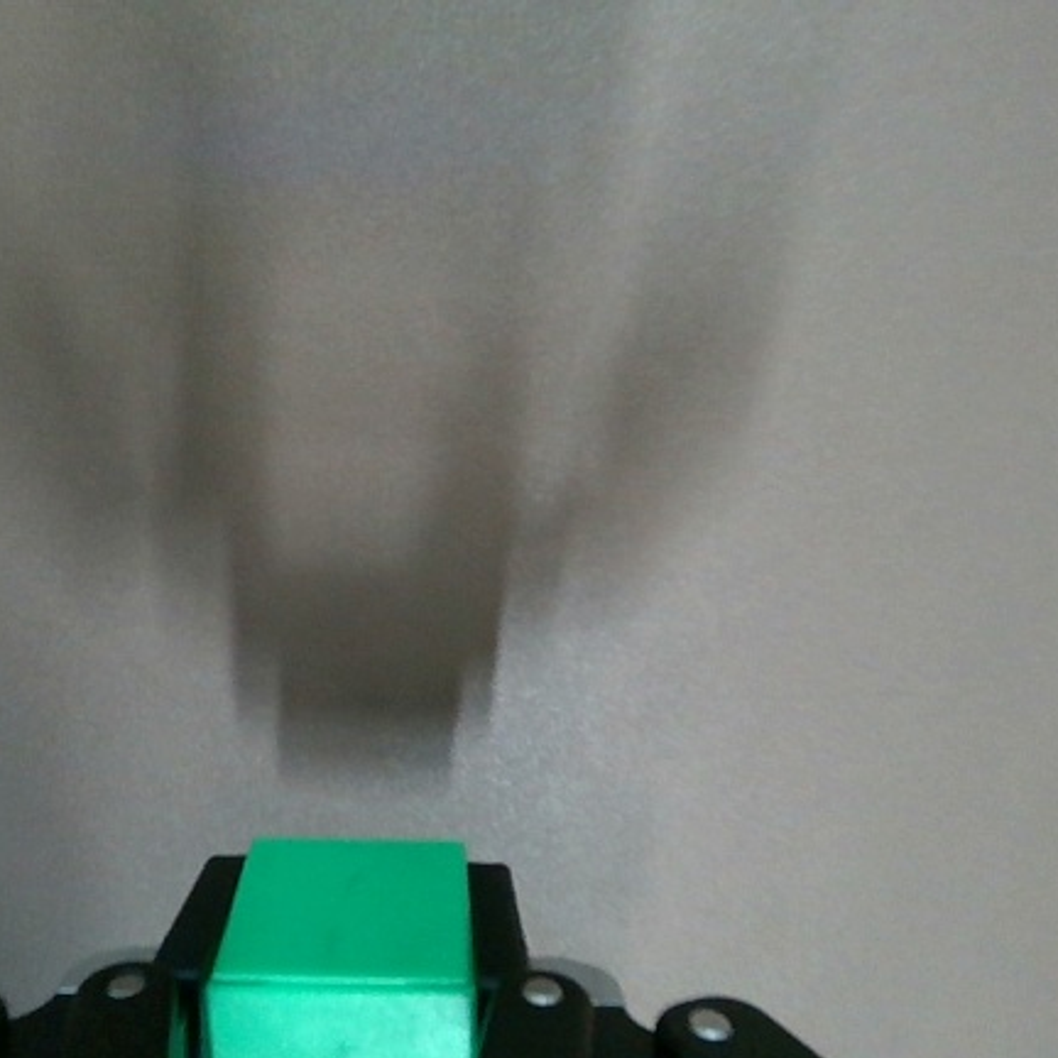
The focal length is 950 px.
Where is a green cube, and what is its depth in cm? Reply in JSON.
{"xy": [341, 993], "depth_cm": 11.3}
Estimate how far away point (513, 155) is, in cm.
14.6
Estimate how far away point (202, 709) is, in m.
0.192
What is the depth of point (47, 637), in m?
0.187
